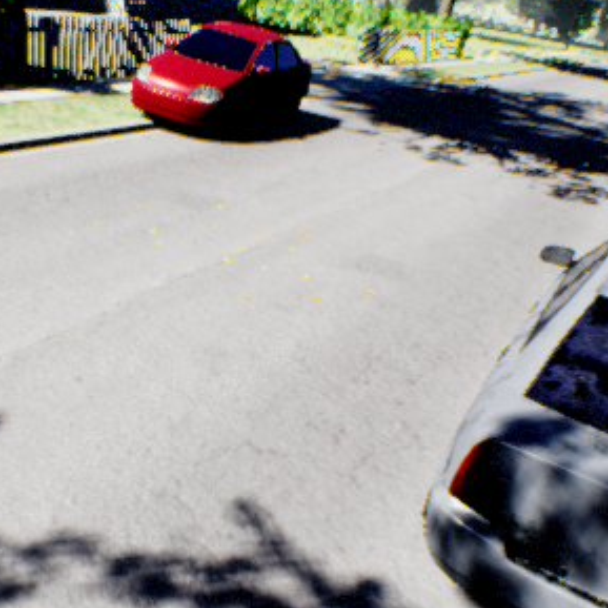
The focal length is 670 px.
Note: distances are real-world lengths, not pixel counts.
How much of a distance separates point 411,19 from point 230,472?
4141cm

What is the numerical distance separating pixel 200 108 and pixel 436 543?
10.4 m

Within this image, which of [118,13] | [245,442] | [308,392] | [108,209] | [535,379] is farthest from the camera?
[118,13]

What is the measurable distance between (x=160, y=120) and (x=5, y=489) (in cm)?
1053

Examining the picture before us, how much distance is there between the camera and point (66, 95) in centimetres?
1364

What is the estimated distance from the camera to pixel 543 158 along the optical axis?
17339mm

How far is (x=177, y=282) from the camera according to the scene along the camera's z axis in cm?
673

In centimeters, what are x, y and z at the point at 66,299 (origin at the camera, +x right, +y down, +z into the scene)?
(-215, -3, 588)

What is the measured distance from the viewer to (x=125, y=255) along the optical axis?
23.3 ft

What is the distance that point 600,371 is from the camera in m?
3.53

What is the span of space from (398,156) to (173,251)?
318 inches

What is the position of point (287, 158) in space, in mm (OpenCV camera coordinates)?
(-404, -2461, 12600)

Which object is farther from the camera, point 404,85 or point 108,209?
point 404,85

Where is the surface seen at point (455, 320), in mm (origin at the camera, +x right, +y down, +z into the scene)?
(1491, 237, 7348)

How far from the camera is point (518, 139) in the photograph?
63.2 feet

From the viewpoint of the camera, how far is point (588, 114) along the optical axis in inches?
1086

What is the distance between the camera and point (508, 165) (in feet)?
51.9

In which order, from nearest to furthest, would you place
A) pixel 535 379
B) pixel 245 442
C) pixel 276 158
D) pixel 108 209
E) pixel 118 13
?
pixel 535 379
pixel 245 442
pixel 108 209
pixel 276 158
pixel 118 13

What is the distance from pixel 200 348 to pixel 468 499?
2911mm

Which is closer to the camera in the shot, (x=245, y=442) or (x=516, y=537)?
(x=516, y=537)

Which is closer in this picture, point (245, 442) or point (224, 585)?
point (224, 585)

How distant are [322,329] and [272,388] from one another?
132cm

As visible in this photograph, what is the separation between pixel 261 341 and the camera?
596 centimetres
